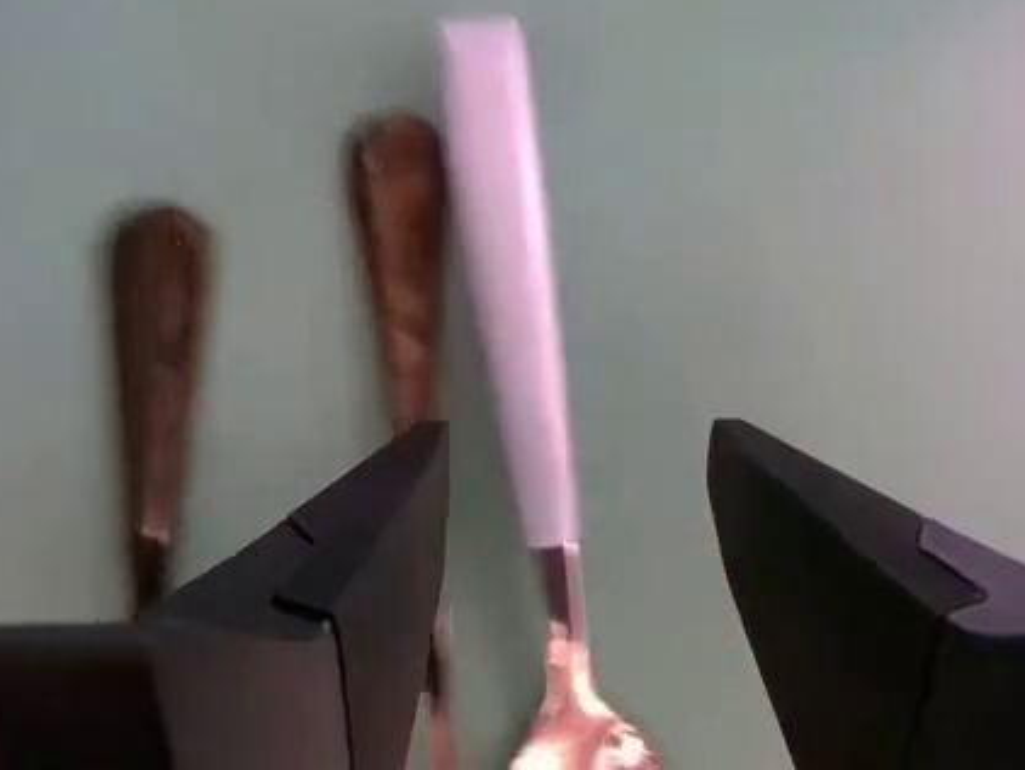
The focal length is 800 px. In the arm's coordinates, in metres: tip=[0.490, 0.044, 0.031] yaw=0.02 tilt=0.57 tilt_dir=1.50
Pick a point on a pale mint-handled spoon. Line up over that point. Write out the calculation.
Pale mint-handled spoon: at (508, 309)
Spot straight below the gripper: (580, 472)
Gap right in the image ≈ -0.012 m
Gap up in the image ≈ 0.027 m
Image right, in the arm's axes = (cos(yaw), sin(yaw)) = (cos(0.02), sin(0.02)) = (1.000, 0.020)
Image up, in the arm's axes = (-sin(yaw), cos(yaw)) = (-0.020, 1.000)
Move = gap right × image right + gap up × image up = -0.012 × (1.000, 0.020) + 0.027 × (-0.020, 1.000) = (-0.013, 0.027) m
New position = tip + move = (0.490, 0.044) + (-0.013, 0.027) = (0.477, 0.071) m
Distance to move = √((-0.013)² + 0.027²) = 0.030 m
Lined up before the move (within 0.02 m)? 0.030 ≥ 0.02, so no
